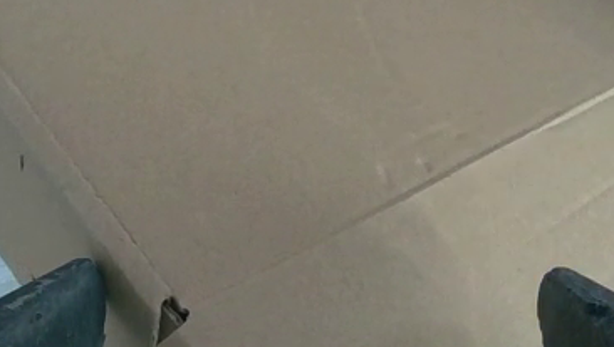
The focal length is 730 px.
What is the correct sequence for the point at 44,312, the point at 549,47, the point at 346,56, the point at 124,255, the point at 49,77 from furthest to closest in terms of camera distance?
the point at 549,47 → the point at 346,56 → the point at 49,77 → the point at 124,255 → the point at 44,312

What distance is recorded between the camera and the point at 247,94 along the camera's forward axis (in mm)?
175

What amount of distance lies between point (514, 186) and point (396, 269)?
4.6 centimetres

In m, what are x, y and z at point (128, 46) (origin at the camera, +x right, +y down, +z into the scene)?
(-0.043, -0.031, 0.176)

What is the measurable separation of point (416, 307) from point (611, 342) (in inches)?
1.85

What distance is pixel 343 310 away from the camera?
0.463 ft

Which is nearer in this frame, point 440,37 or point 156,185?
point 156,185

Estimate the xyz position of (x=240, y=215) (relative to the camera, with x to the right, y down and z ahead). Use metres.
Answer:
(-0.013, 0.009, 0.149)

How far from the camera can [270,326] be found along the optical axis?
0.135 meters

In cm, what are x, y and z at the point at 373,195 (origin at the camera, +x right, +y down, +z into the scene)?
(1.5, 0.5, 16.3)

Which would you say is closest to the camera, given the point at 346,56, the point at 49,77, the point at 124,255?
the point at 124,255

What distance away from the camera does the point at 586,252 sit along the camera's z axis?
0.568ft

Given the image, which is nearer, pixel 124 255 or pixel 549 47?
pixel 124 255

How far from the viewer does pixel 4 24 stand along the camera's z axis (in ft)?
0.560

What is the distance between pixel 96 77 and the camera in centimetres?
16.6

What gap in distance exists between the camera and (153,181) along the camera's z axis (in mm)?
150

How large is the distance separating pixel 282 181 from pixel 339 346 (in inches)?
1.55

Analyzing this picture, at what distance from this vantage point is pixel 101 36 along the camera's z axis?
0.176 metres

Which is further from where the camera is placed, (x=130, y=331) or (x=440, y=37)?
(x=440, y=37)

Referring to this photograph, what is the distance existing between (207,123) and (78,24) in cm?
4.3

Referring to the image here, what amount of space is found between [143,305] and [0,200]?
64mm

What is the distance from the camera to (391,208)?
6.35 inches

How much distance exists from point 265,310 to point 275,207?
0.025 m
